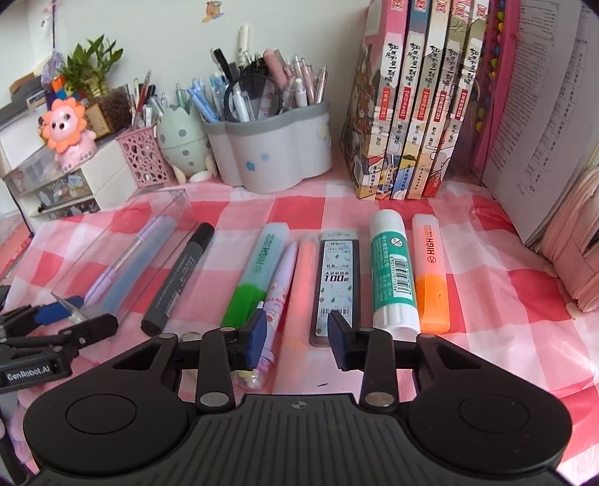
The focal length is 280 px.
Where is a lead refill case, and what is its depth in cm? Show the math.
Pixel: (337, 277)
Opposite edges: (315, 288), (359, 293)
Apparent span = sqrt((359 - 315)**2 + (293 - 288)**2) = 44 px
Real span ~ 3.2 cm
Distance from the camera = focal length * real span / apparent span = 280 * 3.2 / 44 = 20.4 cm
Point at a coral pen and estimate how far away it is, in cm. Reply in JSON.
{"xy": [305, 277], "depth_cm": 20.3}
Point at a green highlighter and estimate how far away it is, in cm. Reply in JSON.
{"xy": [258, 273], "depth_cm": 21.0}
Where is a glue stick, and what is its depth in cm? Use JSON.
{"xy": [393, 277], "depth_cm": 17.1}
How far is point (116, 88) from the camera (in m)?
0.318
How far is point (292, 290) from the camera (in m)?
0.197
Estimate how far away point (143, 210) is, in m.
0.324
